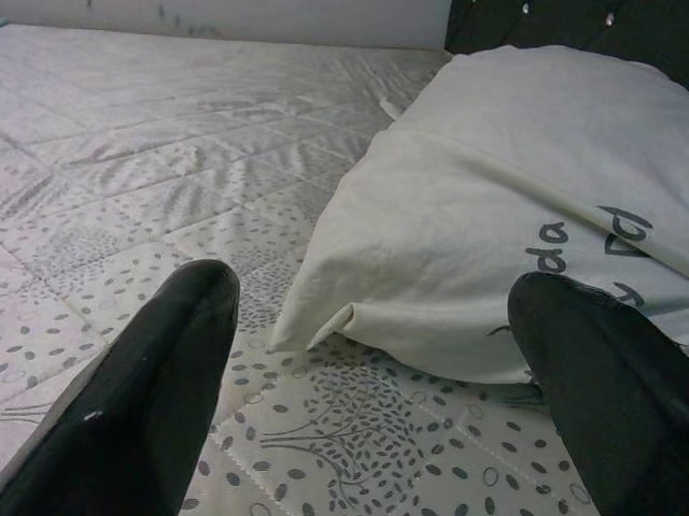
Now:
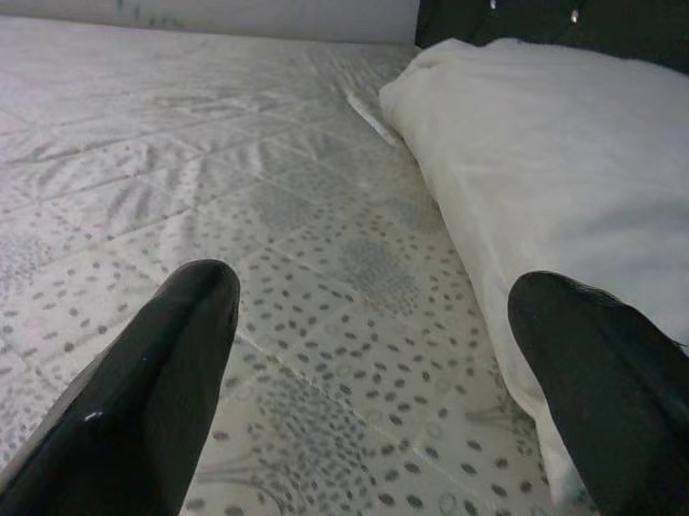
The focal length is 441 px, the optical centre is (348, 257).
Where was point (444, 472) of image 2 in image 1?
[486, 448]
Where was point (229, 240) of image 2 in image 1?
[277, 235]
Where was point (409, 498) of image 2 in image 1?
[455, 470]
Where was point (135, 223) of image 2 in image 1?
[189, 218]
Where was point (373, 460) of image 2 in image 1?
[419, 435]
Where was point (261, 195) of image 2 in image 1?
[303, 194]
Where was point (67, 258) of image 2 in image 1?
[131, 249]
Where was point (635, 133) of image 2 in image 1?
[673, 135]
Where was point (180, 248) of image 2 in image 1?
[232, 242]
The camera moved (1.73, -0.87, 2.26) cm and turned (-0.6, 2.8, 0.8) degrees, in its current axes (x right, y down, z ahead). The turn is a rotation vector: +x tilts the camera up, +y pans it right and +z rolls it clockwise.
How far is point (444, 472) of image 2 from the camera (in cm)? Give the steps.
Same point in image 1: (486, 448)
Lens distortion: small
With the camera's turn undone = (486, 448) rotated by (0.6, -2.8, -0.8) degrees = (465, 438)
Disparity in y = 438 − 472 = -34 px
Pixels from centre = 438 − 257 = 181 px
Depth = (focal length × move down − pixels from centre × move ahead) / disparity = (441 × (-0.87) − 181 × 2.26) / (-34) = (-383.67 − 409.06) / (-34) = -792.73 / (-34) = 23.3 cm
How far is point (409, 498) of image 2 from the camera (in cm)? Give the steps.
Same point in image 1: (455, 470)
Lens distortion: small
With the camera's turn undone = (455, 470) rotated by (0.6, -2.8, -0.8) degrees = (435, 461)
Disparity in y = 461 − 498 = -37 px
Pixels from centre = 461 − 257 = 204 px
Depth = (focal length × move down − pixels from centre × move ahead) / disparity = (441 × (-0.87) − 204 × 2.26) / (-37) = (-383.67 − 461.04) / (-37) = -844.71 / (-37) = 22.8 cm
